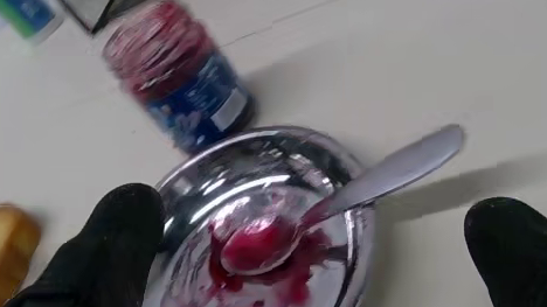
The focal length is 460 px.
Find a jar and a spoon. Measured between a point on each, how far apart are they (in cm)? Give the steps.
Jar: at (164, 57), depth ≈ 24.4 cm
Spoon: at (263, 244), depth ≈ 21.0 cm
Offset in the image plane ≈ 10.8 cm
Depth offset = 24.4 − 21.0 = 3.4 cm
Total distance = √(offset in the image plane² + depth offset²) = √(10.8² + 3.4²) = 11.3 cm
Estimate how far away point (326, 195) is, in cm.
20.7
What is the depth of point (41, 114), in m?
0.488
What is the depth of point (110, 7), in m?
0.582
